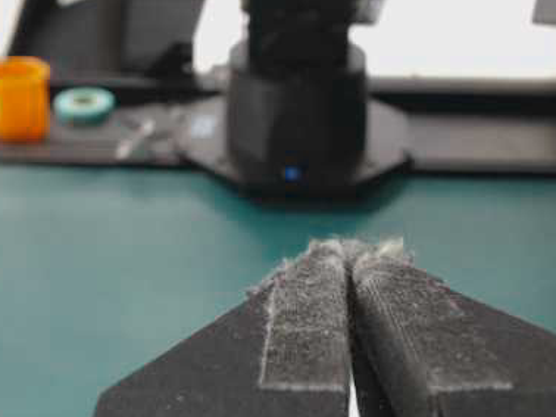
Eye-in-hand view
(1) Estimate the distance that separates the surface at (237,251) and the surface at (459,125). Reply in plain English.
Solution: Looks like 28.9 cm.
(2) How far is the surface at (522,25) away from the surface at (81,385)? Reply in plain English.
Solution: My estimate is 74.9 cm.
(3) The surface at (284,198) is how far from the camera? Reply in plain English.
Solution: Looks like 79.1 cm.
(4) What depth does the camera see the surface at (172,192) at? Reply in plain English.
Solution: Depth: 80.2 cm.
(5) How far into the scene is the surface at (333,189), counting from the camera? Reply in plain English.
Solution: I'd say 75.5 cm.
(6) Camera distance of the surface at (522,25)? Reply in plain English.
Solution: I'd say 112.1 cm.
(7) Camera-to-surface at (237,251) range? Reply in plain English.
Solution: Roughly 72.4 cm.
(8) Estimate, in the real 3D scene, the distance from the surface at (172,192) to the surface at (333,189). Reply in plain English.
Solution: roughly 14.0 cm
